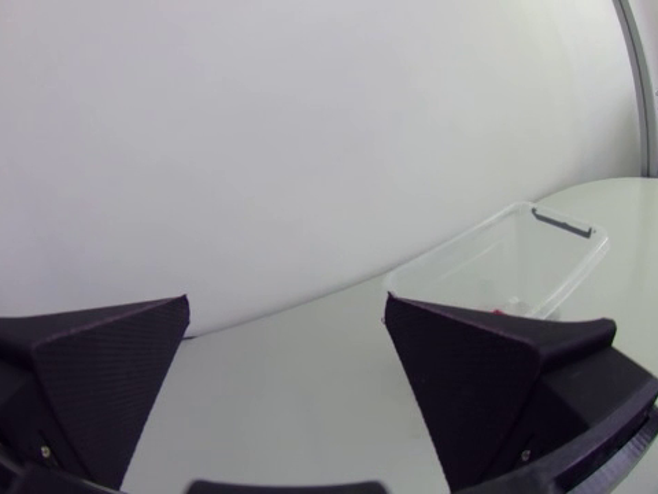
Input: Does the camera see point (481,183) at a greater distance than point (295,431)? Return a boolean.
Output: true
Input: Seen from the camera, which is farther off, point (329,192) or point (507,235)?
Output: point (329,192)
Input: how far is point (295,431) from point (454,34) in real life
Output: 84.9 centimetres
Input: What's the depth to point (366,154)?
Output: 63.1 centimetres
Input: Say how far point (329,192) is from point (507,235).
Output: 36.7 centimetres
